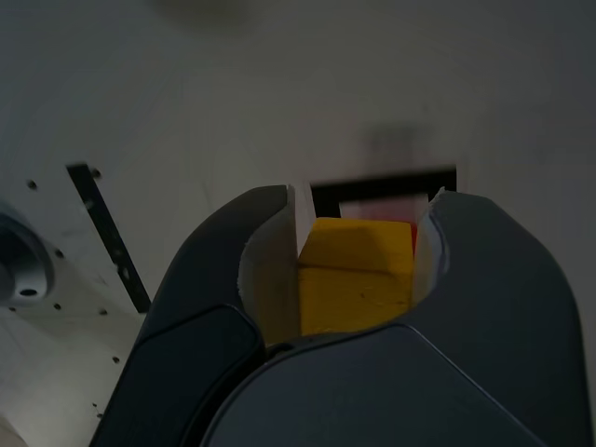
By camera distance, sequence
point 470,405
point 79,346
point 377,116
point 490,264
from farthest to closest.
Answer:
point 79,346 > point 377,116 > point 490,264 > point 470,405

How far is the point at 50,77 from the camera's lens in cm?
25.5

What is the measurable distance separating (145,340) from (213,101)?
0.204 metres

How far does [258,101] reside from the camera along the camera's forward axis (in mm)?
239

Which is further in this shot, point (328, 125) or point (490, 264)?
point (328, 125)

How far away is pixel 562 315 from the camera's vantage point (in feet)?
0.205

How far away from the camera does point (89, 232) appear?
1.029ft

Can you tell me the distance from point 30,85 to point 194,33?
134mm

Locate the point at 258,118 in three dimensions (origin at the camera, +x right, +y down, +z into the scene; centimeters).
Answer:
(-2.5, -7.1, 24.4)

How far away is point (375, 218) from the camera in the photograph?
26.3 cm

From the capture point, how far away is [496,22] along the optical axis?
0.647 feet

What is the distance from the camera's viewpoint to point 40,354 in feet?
1.339

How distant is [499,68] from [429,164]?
66mm

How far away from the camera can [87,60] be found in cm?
24.5

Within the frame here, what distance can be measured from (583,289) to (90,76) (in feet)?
1.247

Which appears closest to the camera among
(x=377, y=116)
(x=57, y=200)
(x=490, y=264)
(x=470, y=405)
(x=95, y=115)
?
(x=470, y=405)

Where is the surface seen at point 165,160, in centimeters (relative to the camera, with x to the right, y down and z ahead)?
(-9.7, -4.7, 27.0)

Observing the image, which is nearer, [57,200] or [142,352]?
[142,352]

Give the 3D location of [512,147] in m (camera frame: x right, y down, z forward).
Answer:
(0.135, -0.048, 0.225)

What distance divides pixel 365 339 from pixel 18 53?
0.312 meters

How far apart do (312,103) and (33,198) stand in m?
0.252

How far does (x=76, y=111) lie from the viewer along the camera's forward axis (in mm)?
263

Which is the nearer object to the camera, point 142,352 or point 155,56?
point 142,352
